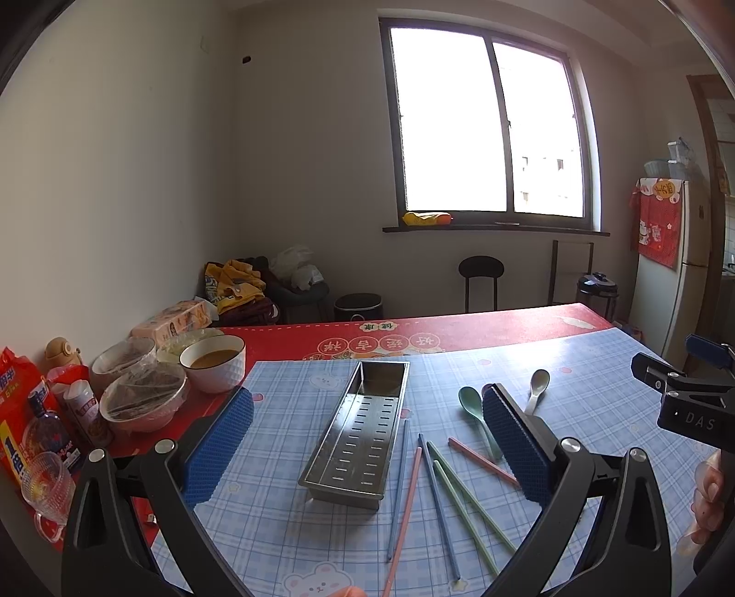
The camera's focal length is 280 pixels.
<question>Which one is closer up, the red cloth located at [460, 330] or the long perforated steel tray located at [362, 427]? Answer in a sentence.</question>
<answer>Between the red cloth located at [460, 330] and the long perforated steel tray located at [362, 427], the one closer to the camera is the long perforated steel tray.</answer>
<question>From the camera, how far is the spot at pixel [530, 260]? Answer in a sentence.</question>
<answer>The distance between the lens and the spot at pixel [530, 260] is 56.4 in.</answer>
<question>Give the depth of the spot at pixel [545, 205] relative to the camera. Answer in a sentence.</question>
<answer>From the lens, the spot at pixel [545, 205] is about 57.7 in away.</answer>
